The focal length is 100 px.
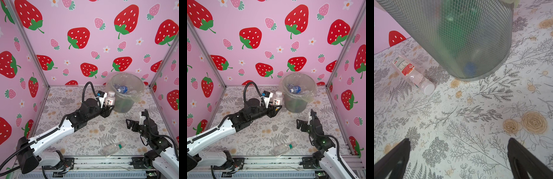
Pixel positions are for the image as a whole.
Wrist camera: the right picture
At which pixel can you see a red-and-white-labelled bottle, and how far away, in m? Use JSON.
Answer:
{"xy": [412, 74], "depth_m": 0.318}

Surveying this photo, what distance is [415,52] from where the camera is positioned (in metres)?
0.47

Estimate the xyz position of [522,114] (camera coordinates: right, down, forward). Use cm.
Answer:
(11.7, 4.7, 20.7)

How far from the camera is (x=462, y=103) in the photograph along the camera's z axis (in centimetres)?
26.7

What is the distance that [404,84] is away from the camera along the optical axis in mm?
405

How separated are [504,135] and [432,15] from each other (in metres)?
0.23

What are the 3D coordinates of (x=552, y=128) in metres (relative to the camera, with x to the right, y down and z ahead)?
(0.153, 0.063, 0.182)

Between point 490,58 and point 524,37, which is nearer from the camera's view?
point 490,58

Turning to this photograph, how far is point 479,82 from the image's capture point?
274mm

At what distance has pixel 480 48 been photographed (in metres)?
0.19

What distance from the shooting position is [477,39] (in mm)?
174

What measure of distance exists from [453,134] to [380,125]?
12.00 inches

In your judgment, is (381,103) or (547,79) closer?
(547,79)

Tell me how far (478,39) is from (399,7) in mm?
121

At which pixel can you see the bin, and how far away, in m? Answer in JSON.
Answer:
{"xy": [456, 39], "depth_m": 0.166}

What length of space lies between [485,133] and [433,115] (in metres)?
0.15

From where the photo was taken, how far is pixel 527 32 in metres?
0.28

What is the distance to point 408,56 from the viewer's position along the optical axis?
0.48 m

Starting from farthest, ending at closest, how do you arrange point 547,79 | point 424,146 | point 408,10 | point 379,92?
point 379,92, point 424,146, point 547,79, point 408,10
